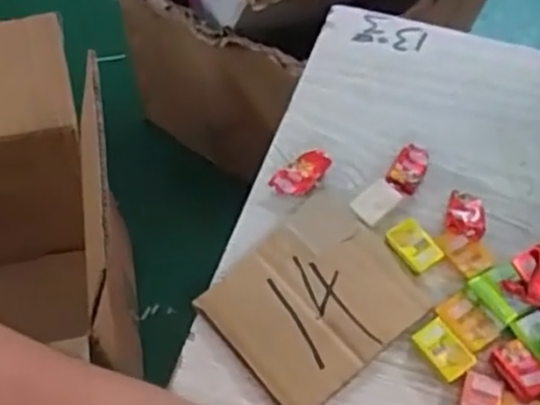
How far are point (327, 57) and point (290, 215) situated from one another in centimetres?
11.5

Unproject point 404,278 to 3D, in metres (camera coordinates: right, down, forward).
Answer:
(0.066, 0.037, 0.351)

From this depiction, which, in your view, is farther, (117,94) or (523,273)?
(117,94)

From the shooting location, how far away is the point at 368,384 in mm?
326

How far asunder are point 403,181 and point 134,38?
0.771 meters

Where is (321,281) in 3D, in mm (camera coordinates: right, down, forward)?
(25, 39, 345)

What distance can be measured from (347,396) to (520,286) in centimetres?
9.6

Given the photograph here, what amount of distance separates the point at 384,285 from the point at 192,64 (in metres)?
0.686

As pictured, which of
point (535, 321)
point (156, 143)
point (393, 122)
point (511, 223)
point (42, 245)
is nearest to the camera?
point (535, 321)

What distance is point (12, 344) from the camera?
31.3 cm

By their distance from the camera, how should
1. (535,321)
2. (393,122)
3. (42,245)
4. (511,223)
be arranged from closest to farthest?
(535,321), (511,223), (393,122), (42,245)

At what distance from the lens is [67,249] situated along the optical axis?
108.9cm

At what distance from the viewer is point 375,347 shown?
33.0 cm

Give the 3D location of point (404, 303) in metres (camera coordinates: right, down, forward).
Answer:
(0.065, 0.049, 0.343)

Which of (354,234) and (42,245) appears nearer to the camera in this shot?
(354,234)

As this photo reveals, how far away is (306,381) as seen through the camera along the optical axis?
319mm

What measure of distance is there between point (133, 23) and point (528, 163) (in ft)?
2.504

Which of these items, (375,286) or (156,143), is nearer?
(375,286)

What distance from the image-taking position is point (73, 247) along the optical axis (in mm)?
1090

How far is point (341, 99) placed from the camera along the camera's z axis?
41.6 cm

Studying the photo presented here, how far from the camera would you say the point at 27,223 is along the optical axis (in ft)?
3.312

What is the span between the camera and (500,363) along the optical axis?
0.319m

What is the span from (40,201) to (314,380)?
74.4cm
